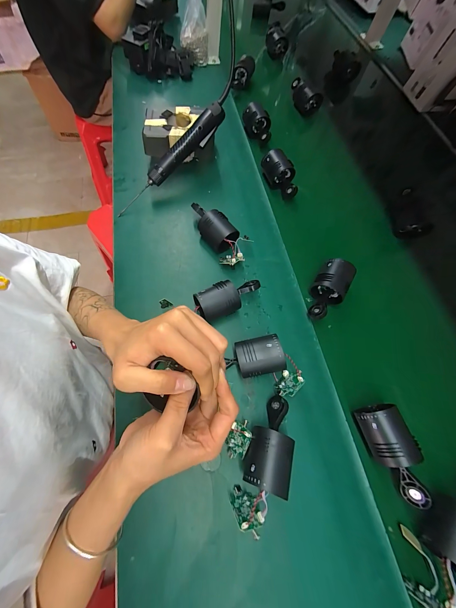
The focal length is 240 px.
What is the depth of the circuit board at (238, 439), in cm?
33.4
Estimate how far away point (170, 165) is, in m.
0.473
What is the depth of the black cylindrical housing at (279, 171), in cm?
53.7
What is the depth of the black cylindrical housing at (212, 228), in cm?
46.7
